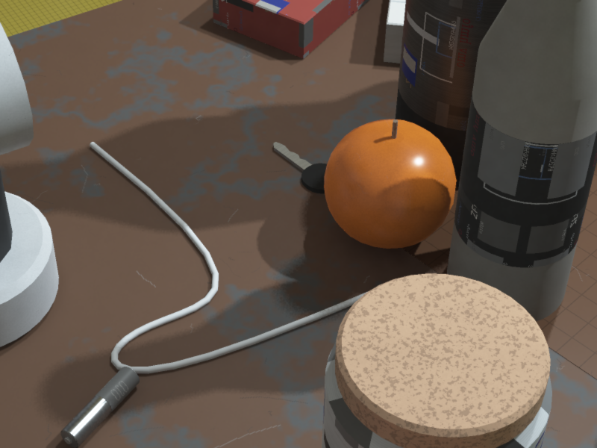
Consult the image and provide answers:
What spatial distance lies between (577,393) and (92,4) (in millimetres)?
1580

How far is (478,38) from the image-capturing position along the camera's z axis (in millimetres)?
614

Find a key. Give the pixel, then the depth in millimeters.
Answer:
(308, 169), 686 millimeters

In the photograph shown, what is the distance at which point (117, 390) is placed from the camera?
56.4 centimetres

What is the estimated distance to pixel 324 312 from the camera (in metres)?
0.609

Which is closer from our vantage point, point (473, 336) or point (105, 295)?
point (473, 336)

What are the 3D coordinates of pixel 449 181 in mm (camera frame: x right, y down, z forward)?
(75, -21, 619)

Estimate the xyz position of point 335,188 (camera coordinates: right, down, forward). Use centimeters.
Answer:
(1.8, -1.8, 61.9)

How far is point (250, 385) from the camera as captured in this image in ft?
1.901

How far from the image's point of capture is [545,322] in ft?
2.005

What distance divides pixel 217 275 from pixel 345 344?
17.4 centimetres

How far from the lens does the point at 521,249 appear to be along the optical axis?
1.883 feet

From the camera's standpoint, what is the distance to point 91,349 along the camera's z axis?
59.4cm

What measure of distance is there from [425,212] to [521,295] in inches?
2.42

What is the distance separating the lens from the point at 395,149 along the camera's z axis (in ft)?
1.999

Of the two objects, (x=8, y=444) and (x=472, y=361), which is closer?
(x=472, y=361)

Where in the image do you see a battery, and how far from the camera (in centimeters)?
(100,407), 55.7 centimeters

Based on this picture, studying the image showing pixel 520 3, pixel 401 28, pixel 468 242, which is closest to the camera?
pixel 520 3

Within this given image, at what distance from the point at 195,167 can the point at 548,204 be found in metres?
0.218
